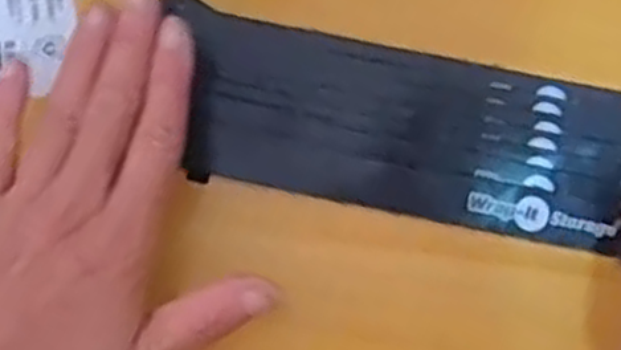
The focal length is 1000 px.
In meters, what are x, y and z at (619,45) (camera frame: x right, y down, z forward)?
(0.125, -0.052, 0.397)

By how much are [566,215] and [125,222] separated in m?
0.162

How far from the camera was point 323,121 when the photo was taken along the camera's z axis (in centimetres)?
39.1

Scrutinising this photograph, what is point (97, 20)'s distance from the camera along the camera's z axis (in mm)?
357

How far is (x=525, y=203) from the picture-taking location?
0.376 meters

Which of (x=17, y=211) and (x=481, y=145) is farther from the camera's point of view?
(x=481, y=145)

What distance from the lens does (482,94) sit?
38.5 centimetres

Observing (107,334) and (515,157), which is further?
(515,157)

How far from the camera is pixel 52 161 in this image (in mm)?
345

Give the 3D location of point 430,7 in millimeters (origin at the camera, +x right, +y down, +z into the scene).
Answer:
(51, -71, 423)

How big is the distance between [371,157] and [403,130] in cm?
1.6

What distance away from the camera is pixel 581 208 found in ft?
1.226

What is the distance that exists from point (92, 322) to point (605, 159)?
0.642 feet

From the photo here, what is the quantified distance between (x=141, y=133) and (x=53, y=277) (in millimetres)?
56

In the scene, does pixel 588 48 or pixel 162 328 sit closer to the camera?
pixel 162 328

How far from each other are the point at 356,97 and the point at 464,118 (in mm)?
43

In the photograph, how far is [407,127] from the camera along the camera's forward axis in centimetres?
38.8

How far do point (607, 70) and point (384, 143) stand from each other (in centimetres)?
9.5

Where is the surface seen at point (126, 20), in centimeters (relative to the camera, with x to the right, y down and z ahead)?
(-6.5, -5.4, 35.5)

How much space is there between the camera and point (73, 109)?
1.152 ft

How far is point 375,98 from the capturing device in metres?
0.390
